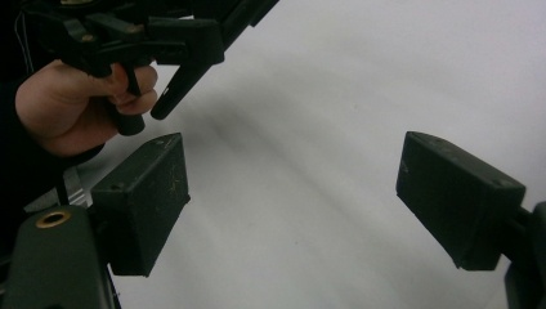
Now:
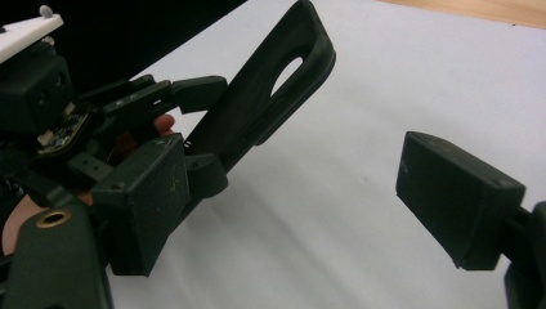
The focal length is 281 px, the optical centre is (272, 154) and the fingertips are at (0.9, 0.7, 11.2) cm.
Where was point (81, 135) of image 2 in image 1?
[101, 3]
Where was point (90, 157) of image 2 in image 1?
[112, 18]
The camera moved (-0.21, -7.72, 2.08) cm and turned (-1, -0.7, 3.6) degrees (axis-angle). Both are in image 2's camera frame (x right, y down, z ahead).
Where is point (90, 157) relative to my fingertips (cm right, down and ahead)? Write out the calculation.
Match in image 1: (112, 18)
Lens distortion: small
Corrected for the turn = (112, 18) rotated by (1, 0.7, -3.6) degrees = (107, 23)
Disparity in y = 23 − 157 = -134 px
Pixels from centre = 23 − 154 = -131 px
Depth = (focal length × move down − pixels from centre × move ahead) / disparity = (281 × (-7.72) − (-131) × 2.08) / (-134) = (-2169.32 − (-272.48)) / (-134) = -1896.84 / (-134) = 14.2 cm
Right of the camera = (x − centre x) × depth / focal length = (90 − 272) × 14.2 / 281 = -9.2 cm
Down from the camera = (y − centre y) × depth / focal length = (157 − 154) × 14.2 / 281 = 0.2 cm
From the fingertips = (right, down, depth) − fingertips = (-9.2, 0.2, 14.2) − (0.9, 0.7, 11.2) = (-10.1, -0.5, 3.0) cm
Between the fingers? no
